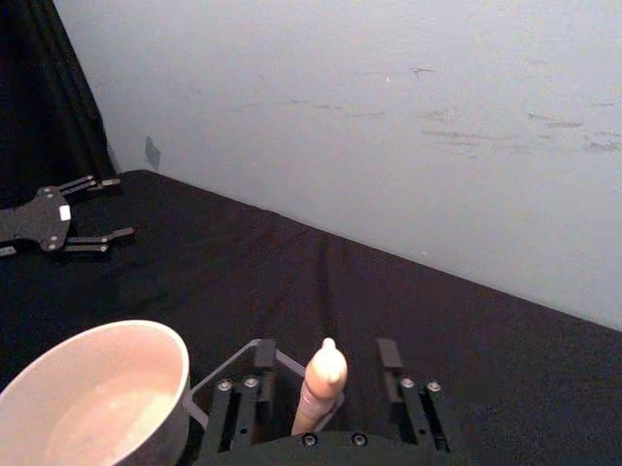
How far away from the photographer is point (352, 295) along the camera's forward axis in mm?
423

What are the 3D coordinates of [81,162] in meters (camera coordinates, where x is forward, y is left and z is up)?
(0.920, 0.552, 0.172)

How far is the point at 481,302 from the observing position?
15.49 inches

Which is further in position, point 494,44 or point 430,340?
point 430,340

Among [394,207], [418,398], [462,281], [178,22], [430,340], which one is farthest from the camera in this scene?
[178,22]

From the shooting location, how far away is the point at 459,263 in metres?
0.435

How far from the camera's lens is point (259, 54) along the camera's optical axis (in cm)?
49.2

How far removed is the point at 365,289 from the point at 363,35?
0.269 m

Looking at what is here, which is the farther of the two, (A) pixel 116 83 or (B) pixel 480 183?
(A) pixel 116 83

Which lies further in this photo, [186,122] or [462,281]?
[186,122]

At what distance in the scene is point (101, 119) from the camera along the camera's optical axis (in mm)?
916

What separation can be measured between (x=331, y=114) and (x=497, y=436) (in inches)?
14.21

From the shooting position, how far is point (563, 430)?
27.3 centimetres

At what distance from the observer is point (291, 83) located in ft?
1.576

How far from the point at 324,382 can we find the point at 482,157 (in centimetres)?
29.5

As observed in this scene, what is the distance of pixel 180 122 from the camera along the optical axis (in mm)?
692

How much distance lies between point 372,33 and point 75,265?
1.617ft

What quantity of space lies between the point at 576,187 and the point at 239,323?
0.339 metres

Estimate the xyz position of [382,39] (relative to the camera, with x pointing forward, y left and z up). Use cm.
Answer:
(37.7, -7.2, 19.3)

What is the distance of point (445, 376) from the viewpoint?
32.2cm

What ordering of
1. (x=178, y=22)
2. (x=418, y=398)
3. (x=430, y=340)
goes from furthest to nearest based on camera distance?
(x=178, y=22), (x=430, y=340), (x=418, y=398)

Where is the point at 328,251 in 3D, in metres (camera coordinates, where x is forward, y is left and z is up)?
(0.502, -0.026, -0.024)

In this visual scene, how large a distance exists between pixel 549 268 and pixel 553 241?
0.099 ft
